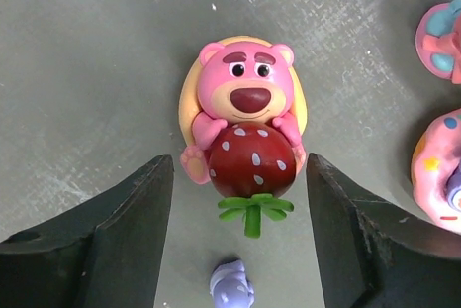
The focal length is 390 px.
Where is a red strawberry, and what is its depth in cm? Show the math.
Position in the image: (251, 156)
Edge pixels: (242, 123), (263, 213)
Size in pixels = √((263 − 242)² + (213 − 123)²) = 92 px
Real size ≈ 3.1 cm
Distance from the camera = focal length × real size / size in pixels = 390 × 3.1 / 92 = 13.1 cm
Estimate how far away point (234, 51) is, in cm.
13.9
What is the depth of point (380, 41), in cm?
17.6
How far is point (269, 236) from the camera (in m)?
0.187
